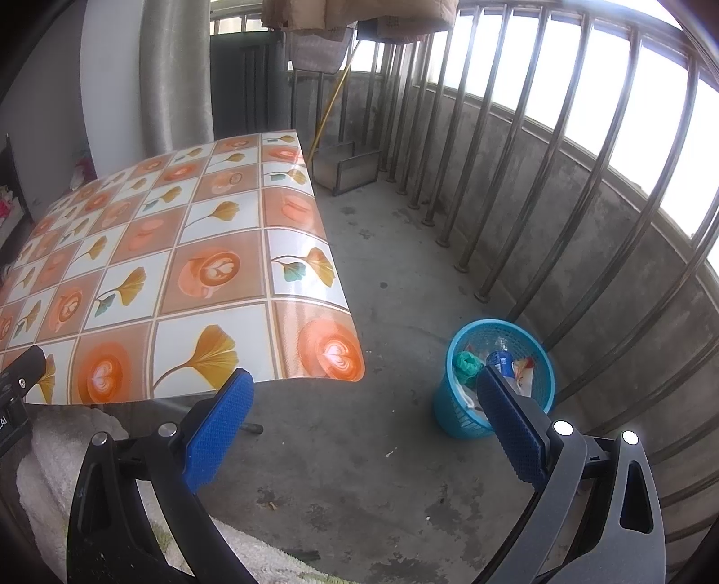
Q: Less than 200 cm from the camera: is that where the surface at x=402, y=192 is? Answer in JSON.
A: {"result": true}
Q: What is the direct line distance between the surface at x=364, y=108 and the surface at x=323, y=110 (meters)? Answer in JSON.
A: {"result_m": 0.252}
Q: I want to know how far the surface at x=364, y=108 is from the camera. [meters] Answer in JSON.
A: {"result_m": 1.416}
